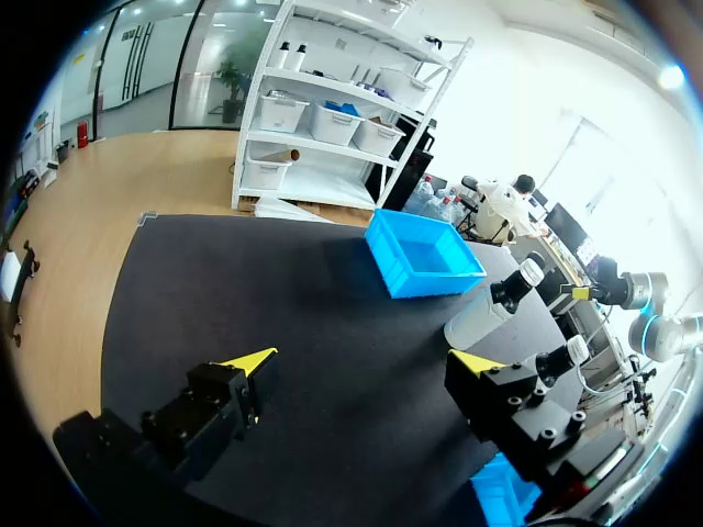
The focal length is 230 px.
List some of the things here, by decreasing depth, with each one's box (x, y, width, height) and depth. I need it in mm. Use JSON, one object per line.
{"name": "clear plastic bottle", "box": [402, 176, 32, 38], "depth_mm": 1951}
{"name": "clear plastic bottle", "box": [420, 197, 31, 25], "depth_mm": 1795}
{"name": "white metal shelf", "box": [239, 164, 137, 46], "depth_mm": 1619}
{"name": "white storage bin", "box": [354, 120, 51, 37], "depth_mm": 1327}
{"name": "cardboard tube", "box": [256, 149, 44, 13], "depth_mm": 1300}
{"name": "white storage bin", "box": [242, 153, 50, 37], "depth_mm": 1296}
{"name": "white metal shelf", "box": [246, 120, 152, 48], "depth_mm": 1196}
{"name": "white storage bin", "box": [311, 104, 53, 42], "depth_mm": 1190}
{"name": "white storage bin", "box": [377, 68, 54, 42], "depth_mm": 1129}
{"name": "white storage bin", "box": [260, 94, 50, 39], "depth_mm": 1068}
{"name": "white metal shelf", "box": [264, 67, 159, 54], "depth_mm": 1066}
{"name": "blue plastic bin", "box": [365, 210, 121, 89], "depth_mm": 514}
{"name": "white bottle", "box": [444, 259, 100, 91], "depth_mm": 303}

